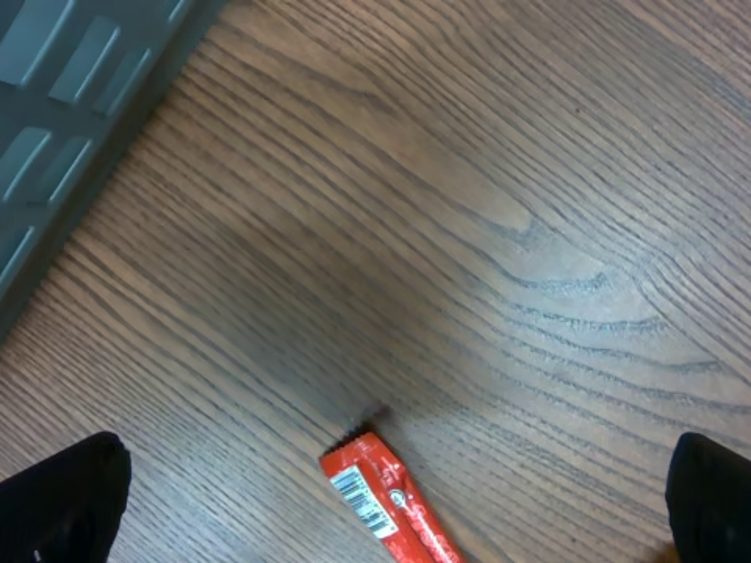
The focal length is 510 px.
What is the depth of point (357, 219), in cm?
21.6
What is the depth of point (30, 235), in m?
0.183
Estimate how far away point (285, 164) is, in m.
0.215
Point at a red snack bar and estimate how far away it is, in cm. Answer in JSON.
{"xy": [363, 468], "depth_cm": 21.5}
